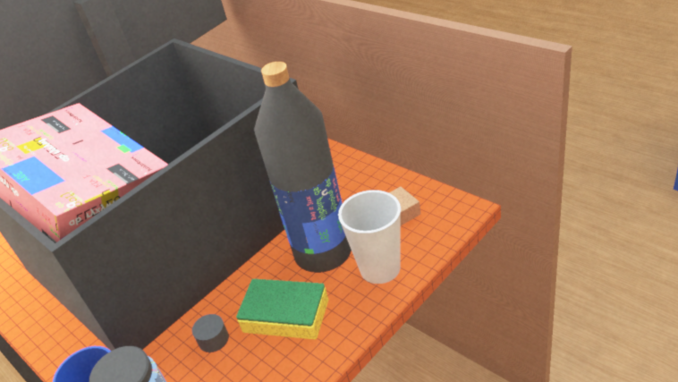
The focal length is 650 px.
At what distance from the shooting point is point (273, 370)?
82.2 centimetres

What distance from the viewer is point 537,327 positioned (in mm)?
1373

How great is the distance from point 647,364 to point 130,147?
1298mm

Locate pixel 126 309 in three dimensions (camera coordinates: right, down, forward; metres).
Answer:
(-0.276, 0.153, 0.837)

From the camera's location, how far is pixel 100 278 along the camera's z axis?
790 millimetres

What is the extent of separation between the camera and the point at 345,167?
3.647 feet

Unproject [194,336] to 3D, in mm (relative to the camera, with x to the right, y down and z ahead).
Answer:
(-190, 192, 849)

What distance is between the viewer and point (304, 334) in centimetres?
84.3

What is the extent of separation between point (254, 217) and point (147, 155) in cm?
18.5

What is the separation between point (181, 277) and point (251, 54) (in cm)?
74.1

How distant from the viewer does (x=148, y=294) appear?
2.812 feet

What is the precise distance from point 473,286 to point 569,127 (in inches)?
41.49

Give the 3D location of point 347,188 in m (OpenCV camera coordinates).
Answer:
(0.014, -0.004, 1.070)

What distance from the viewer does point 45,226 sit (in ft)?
2.551

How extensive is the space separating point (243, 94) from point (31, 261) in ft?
1.317

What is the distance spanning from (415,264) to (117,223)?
1.327ft

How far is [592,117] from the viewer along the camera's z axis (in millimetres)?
2288

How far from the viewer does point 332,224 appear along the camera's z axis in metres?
0.891
